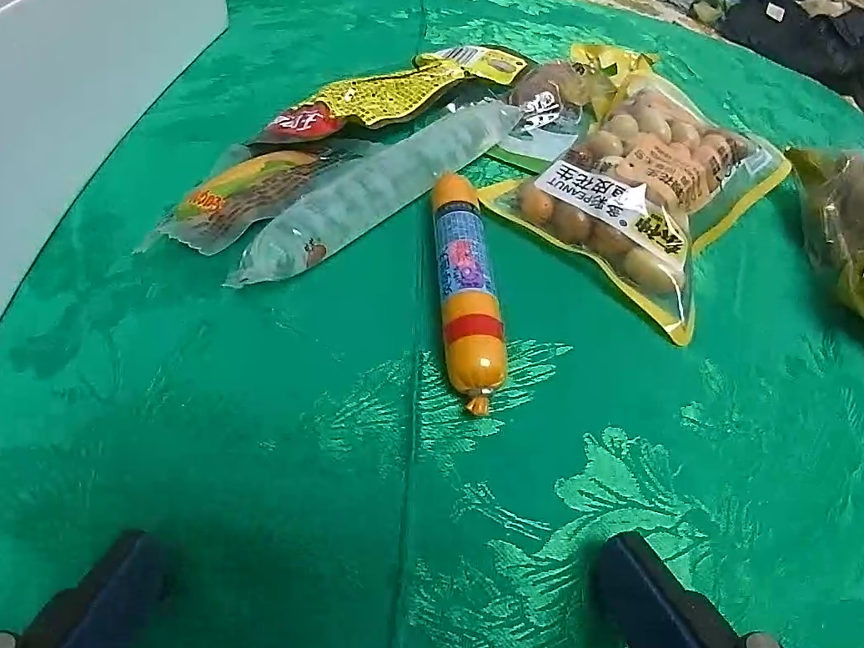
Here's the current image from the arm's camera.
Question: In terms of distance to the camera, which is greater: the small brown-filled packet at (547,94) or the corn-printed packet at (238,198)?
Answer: The small brown-filled packet

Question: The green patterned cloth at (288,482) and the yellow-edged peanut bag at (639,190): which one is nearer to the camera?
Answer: The green patterned cloth

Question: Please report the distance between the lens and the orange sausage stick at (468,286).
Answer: Around 14.0 cm

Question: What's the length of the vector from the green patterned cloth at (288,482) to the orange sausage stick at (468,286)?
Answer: Around 7.2 cm

